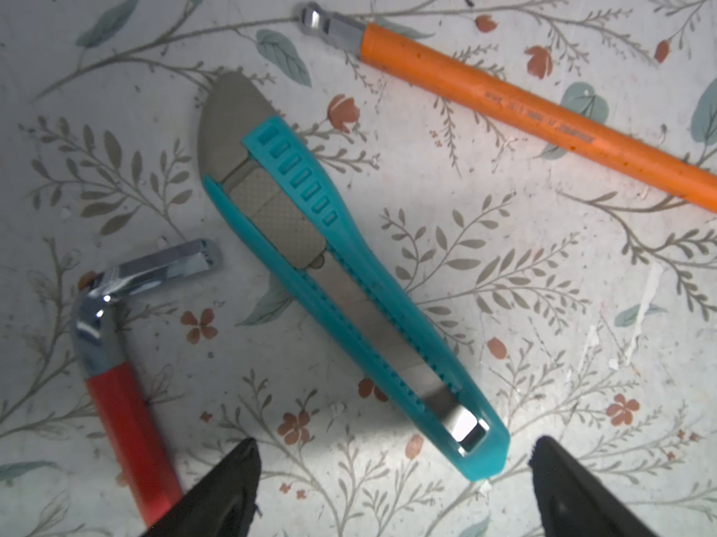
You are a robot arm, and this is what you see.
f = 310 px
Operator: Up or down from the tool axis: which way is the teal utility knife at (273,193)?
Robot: Up
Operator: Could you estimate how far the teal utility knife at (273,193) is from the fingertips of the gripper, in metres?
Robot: 0.085 metres
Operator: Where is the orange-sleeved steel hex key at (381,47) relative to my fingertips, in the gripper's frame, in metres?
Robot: Left: 0.003 metres, up: 0.105 metres and forward: 0.064 metres
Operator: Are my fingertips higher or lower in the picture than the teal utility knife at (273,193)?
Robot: Lower
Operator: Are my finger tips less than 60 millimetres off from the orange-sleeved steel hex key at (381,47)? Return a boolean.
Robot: False
